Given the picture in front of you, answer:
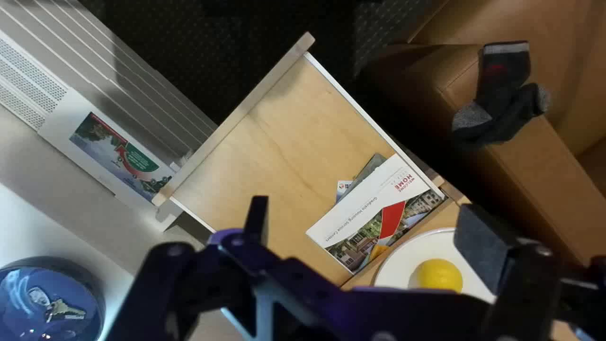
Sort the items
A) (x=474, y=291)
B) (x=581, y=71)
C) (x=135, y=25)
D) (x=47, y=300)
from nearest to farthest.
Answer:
1. (x=47, y=300)
2. (x=474, y=291)
3. (x=581, y=71)
4. (x=135, y=25)

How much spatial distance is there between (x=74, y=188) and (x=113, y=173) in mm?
86

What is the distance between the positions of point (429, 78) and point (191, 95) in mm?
919

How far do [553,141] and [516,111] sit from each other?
0.338ft

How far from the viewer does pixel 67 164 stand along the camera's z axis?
26.85 inches

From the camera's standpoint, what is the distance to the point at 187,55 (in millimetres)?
1211

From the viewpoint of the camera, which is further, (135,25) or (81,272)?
(135,25)

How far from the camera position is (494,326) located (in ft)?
0.25

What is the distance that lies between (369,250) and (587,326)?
1.727 feet

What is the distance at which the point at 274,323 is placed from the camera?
0.10 m

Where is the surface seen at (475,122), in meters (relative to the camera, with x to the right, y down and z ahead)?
(0.264, -0.077, 0.536)

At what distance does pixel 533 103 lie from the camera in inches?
20.38

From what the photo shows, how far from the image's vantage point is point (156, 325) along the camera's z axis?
0.08 m

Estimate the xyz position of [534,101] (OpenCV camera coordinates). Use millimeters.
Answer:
(342, -105, 515)

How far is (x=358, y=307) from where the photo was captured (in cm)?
7.9

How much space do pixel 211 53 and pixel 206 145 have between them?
29.72 inches

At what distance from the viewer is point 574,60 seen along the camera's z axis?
2.815ft

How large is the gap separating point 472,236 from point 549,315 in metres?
0.07

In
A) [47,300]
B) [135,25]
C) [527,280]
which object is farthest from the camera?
[135,25]

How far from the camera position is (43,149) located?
660 mm

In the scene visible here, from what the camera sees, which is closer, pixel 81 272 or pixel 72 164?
pixel 81 272

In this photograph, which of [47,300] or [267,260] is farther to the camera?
[47,300]

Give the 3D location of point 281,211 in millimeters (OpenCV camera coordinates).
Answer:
(-39, 69, 608)
